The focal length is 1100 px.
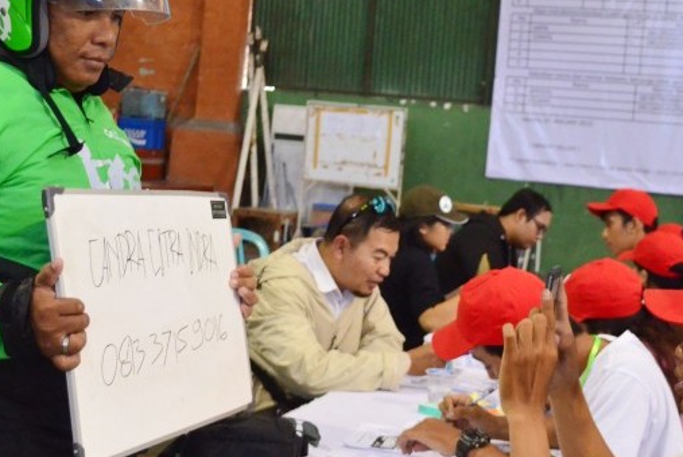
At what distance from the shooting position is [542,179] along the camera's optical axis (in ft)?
29.0

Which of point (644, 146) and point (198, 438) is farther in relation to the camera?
point (644, 146)

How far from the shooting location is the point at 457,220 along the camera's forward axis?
17.7 ft

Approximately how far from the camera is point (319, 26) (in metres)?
9.33

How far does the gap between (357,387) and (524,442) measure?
1.70m

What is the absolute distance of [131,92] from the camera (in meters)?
9.16

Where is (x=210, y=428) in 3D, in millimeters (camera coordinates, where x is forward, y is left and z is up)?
(2167, 257, -392)

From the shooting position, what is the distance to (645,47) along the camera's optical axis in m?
8.51

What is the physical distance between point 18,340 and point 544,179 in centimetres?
760

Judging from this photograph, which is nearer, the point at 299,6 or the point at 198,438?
the point at 198,438

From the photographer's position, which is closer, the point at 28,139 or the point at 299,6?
the point at 28,139

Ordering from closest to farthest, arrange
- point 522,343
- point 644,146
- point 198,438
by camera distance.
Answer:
point 522,343, point 198,438, point 644,146

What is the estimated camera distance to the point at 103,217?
1707mm

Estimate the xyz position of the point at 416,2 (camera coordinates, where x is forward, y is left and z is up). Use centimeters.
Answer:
(908, -62, 185)

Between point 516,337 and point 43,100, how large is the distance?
0.81 m

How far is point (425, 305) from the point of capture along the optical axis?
14.8ft

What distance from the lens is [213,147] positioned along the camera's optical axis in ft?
30.4

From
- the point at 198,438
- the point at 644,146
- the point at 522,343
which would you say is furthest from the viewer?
the point at 644,146

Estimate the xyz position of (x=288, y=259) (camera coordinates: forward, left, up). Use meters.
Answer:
(3.39, 0.16, -0.10)

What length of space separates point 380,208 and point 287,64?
6176 mm

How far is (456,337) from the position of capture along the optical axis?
2.47 metres

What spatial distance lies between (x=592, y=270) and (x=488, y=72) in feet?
21.2

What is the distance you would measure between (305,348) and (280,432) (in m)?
0.97
